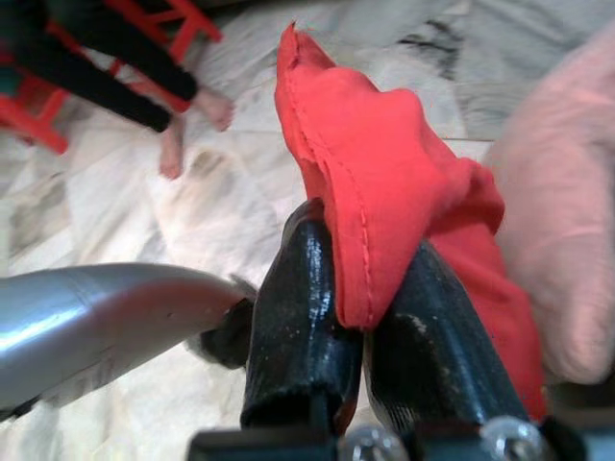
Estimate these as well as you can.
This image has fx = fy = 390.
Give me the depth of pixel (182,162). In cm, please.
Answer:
113.2
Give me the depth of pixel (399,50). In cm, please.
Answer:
94.1
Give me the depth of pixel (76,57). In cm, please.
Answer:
92.5
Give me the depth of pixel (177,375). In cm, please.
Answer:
85.4
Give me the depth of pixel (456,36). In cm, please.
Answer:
88.3
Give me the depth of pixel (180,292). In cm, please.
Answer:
33.6
